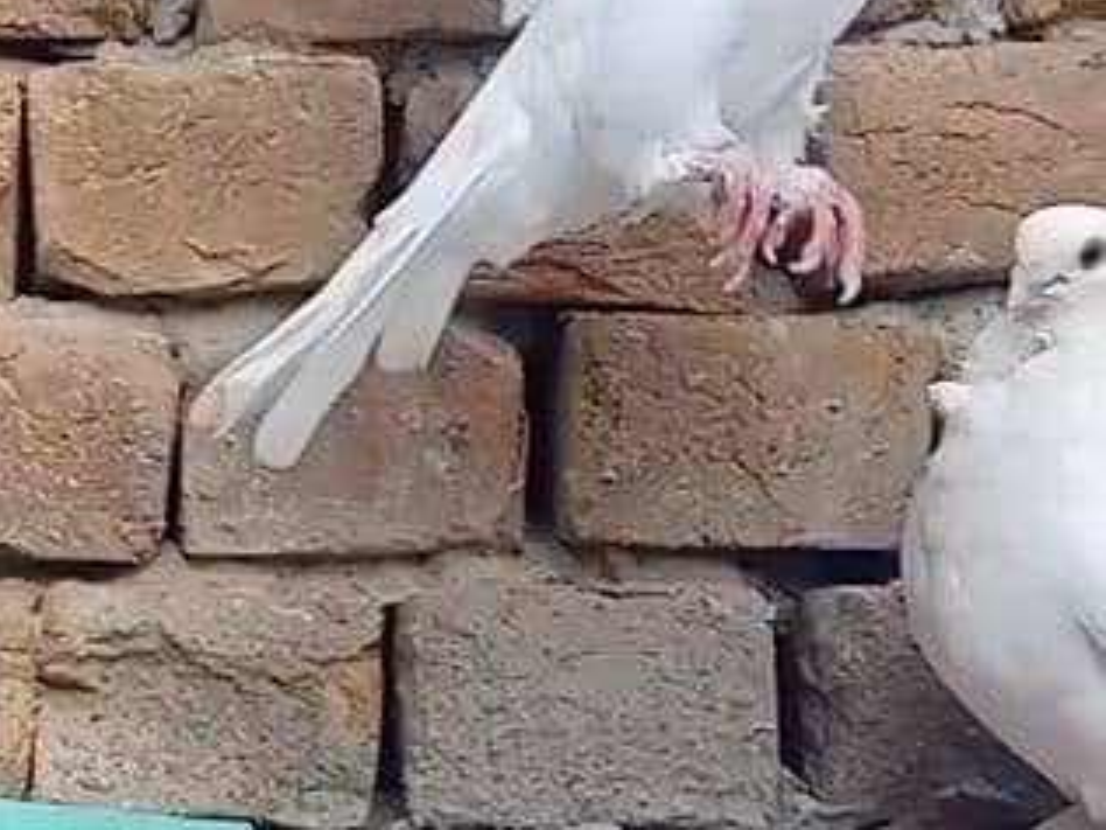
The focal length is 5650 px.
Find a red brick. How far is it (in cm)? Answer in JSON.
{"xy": [740, 429], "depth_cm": 177.9}
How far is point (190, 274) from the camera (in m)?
1.774
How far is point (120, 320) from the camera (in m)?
1.779
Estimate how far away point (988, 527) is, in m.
1.621
